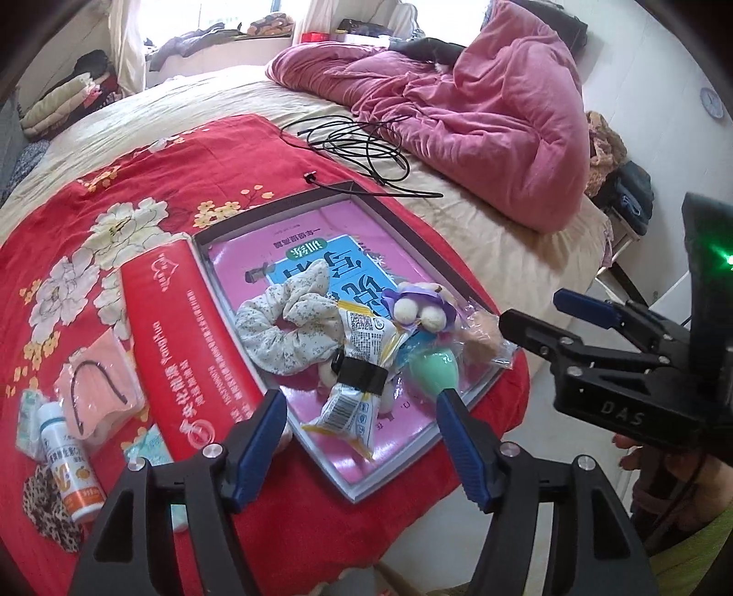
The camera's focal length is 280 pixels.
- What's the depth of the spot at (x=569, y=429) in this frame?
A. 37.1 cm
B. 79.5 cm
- B
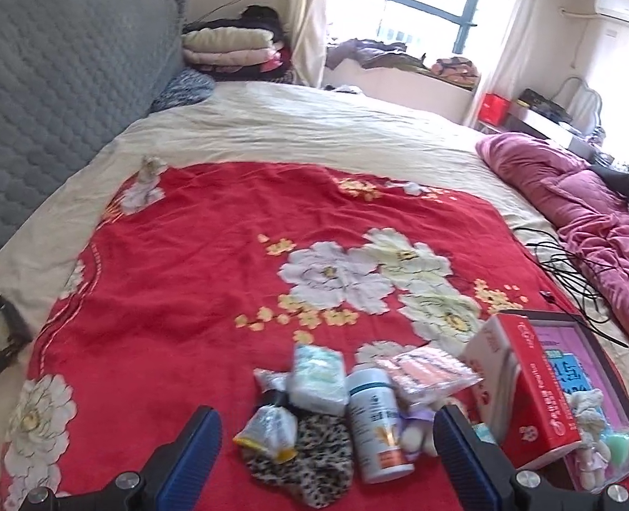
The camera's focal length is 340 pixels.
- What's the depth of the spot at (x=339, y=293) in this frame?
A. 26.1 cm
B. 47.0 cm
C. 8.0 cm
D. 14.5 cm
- B
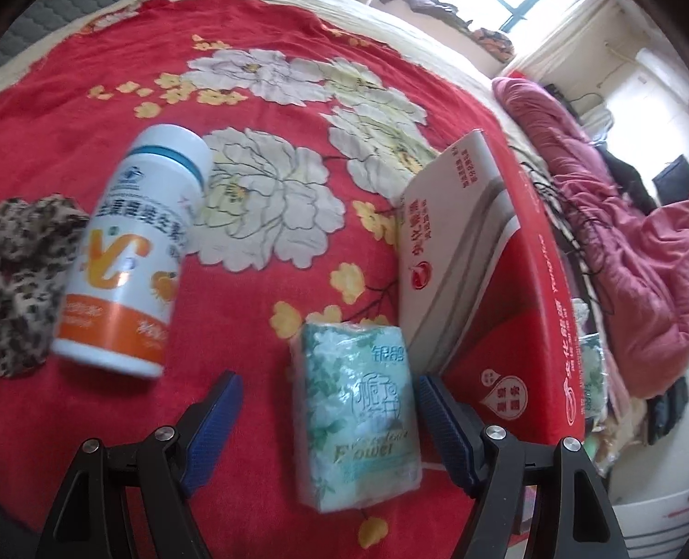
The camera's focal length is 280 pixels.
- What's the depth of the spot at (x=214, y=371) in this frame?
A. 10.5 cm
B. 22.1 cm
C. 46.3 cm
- A
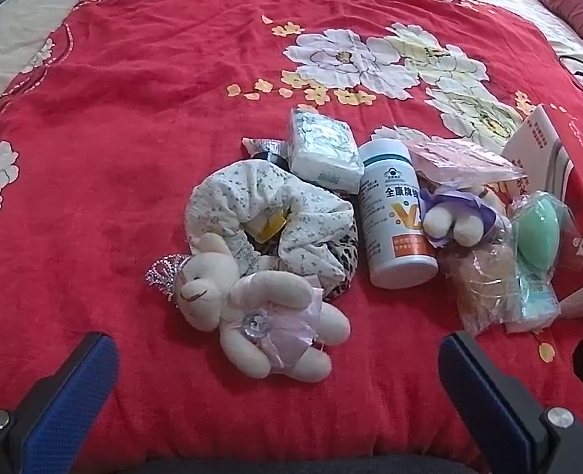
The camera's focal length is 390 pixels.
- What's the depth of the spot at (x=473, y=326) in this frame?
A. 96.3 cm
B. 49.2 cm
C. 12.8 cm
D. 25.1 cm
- D
